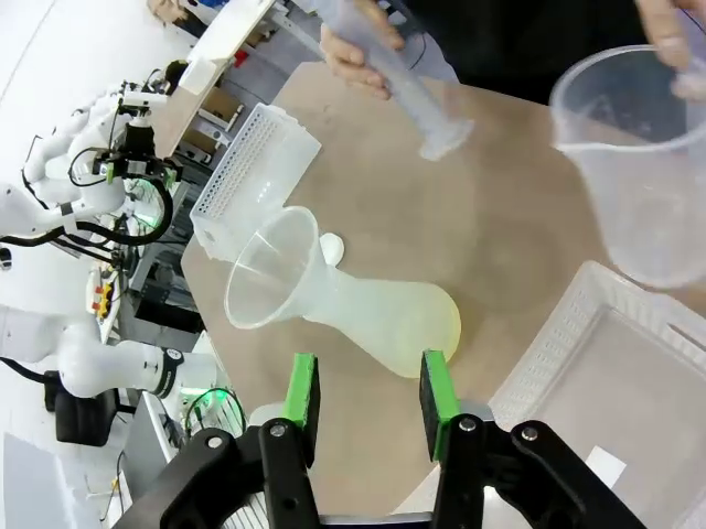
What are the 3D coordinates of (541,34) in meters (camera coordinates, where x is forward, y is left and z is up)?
(0.355, -0.206, 0.262)

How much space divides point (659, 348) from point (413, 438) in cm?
26.3

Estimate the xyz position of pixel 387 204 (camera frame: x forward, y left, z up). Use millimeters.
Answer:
(536, -44, 90)

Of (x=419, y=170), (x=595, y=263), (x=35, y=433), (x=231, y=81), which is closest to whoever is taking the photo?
(x=595, y=263)

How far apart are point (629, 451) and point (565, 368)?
9.9 centimetres

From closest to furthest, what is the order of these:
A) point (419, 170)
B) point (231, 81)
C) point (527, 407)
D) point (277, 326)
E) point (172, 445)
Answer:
point (527, 407) → point (419, 170) → point (277, 326) → point (172, 445) → point (231, 81)

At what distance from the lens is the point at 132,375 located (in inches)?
30.35

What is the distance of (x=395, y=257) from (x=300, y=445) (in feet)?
1.349

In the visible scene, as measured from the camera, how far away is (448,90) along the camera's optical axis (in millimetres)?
527

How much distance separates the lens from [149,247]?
1762mm

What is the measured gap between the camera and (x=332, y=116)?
0.698m

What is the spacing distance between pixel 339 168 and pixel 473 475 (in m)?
0.594

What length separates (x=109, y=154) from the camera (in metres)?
0.529

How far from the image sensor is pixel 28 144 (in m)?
2.957

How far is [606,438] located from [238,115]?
11.661ft

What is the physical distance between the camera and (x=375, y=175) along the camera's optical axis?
57.0 centimetres

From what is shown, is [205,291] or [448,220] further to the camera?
[205,291]

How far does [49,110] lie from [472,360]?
443.1cm

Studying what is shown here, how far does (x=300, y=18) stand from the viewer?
3.157m

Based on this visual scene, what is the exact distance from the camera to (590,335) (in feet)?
1.032

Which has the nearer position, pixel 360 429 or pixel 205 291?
pixel 360 429

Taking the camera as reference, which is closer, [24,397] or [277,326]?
[277,326]

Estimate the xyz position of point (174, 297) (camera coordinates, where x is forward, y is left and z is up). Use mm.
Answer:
(2026, 980, -140)
